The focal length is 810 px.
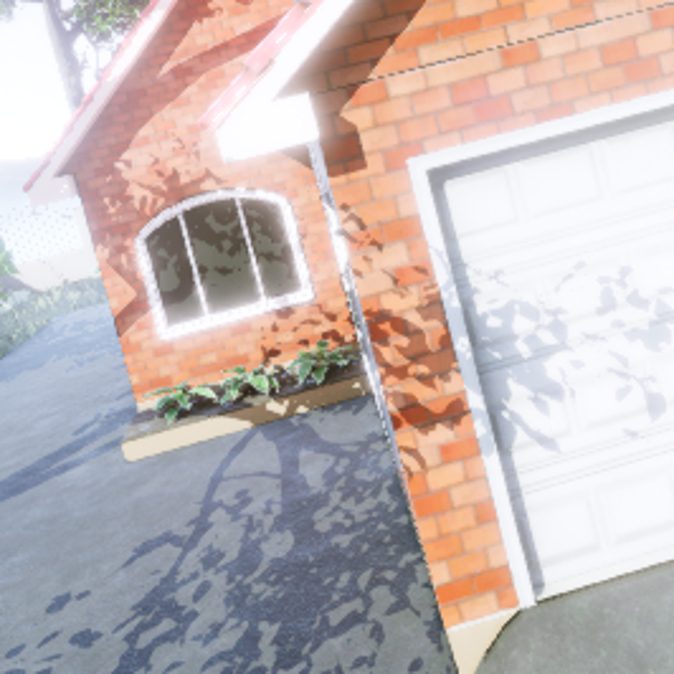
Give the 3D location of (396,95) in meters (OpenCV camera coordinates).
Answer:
(0.32, -1.30, 4.16)

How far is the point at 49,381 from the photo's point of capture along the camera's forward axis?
48.8ft

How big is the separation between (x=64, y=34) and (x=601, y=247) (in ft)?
65.0

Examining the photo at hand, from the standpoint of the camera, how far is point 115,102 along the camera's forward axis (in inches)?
384

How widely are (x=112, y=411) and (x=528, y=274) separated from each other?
28.4 feet

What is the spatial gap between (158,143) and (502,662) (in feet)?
23.8

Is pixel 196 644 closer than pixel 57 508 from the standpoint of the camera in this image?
Yes

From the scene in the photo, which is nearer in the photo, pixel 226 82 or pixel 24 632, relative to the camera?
pixel 24 632

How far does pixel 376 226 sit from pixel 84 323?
1658 cm

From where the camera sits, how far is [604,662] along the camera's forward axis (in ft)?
14.7

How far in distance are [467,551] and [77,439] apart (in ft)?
24.9

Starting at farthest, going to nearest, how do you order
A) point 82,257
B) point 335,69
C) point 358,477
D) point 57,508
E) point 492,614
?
point 82,257 → point 57,508 → point 358,477 → point 492,614 → point 335,69

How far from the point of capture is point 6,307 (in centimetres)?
2482

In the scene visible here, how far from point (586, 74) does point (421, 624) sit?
11.7 feet

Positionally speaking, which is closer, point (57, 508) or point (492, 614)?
point (492, 614)

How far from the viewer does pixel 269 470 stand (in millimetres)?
8571

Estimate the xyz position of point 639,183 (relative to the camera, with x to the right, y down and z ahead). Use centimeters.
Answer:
(171, -88, 447)

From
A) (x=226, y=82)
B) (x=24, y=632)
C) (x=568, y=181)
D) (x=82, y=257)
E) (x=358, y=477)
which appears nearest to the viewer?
(x=568, y=181)

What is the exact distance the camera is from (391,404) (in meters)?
4.59

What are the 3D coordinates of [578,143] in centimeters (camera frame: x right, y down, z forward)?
(136, -110, 439)

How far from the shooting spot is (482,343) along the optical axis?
4.65m

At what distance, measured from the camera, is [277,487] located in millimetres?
8137

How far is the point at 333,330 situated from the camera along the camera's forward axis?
10.7m
